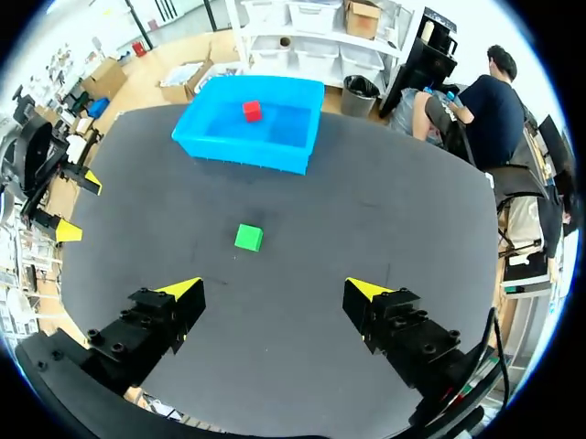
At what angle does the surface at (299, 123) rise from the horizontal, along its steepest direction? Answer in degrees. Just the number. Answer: 1
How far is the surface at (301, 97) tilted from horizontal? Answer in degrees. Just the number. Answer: 86
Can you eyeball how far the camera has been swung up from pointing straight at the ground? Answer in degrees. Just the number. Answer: 14
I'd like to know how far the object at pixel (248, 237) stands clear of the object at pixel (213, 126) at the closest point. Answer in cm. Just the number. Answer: 9
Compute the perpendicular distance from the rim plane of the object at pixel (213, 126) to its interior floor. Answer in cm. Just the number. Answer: 7
